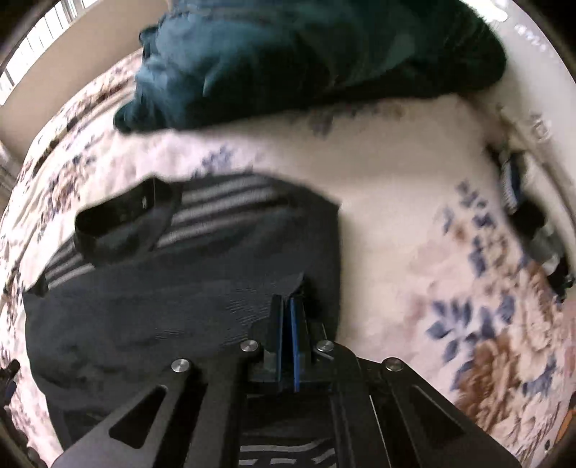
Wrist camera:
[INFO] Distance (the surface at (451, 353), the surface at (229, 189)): 30.1 centimetres
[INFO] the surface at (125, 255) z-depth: 20.9 centimetres
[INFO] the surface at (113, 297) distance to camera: 18.6 centimetres
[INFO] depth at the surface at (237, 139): 27.6 centimetres
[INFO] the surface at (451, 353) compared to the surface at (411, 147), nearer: the surface at (451, 353)
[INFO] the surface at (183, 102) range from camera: 25.2 centimetres
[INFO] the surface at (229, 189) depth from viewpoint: 22.6 centimetres
